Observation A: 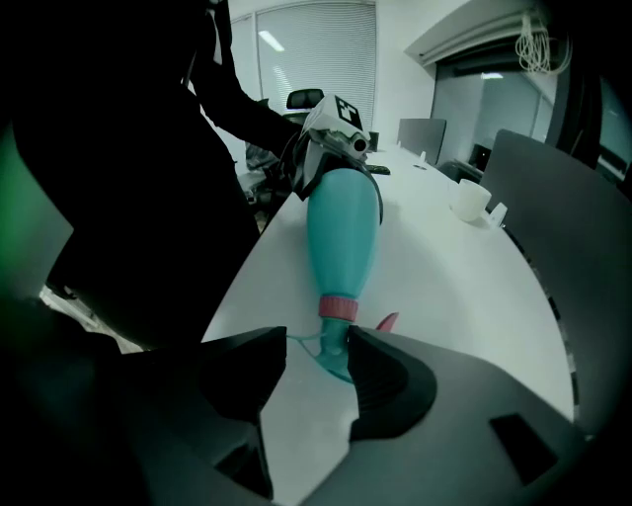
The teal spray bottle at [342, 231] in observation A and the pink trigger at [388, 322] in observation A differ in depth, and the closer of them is the teal spray bottle.
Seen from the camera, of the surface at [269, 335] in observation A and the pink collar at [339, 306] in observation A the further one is the pink collar at [339, 306] in observation A.
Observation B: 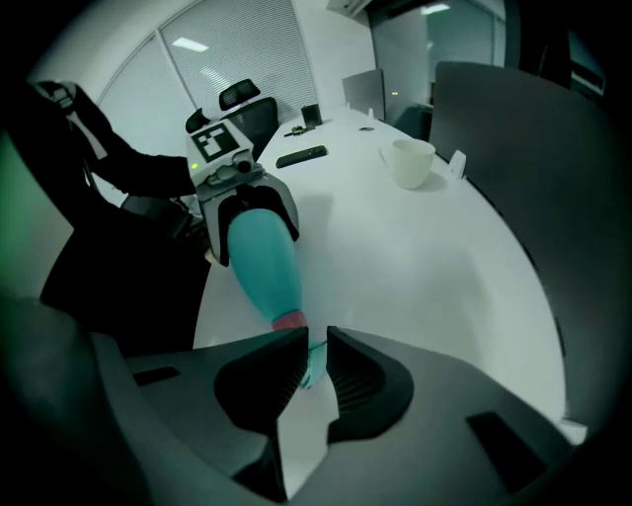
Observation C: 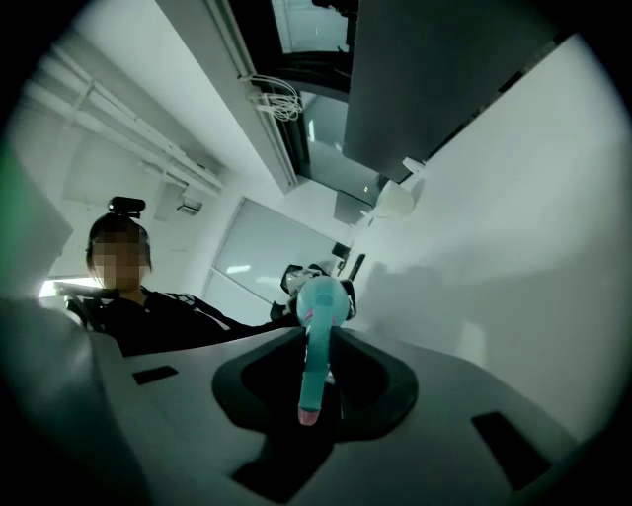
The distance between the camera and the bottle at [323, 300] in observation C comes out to 111 millimetres.
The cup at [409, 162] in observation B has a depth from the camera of 213 millimetres.
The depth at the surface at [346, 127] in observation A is 166 millimetres.
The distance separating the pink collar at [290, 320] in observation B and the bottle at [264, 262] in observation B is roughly 69 millimetres.
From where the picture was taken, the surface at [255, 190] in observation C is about 1941 millimetres away.
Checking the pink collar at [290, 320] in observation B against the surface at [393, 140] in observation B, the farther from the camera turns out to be the surface at [393, 140] in observation B.
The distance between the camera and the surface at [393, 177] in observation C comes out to 476 millimetres.
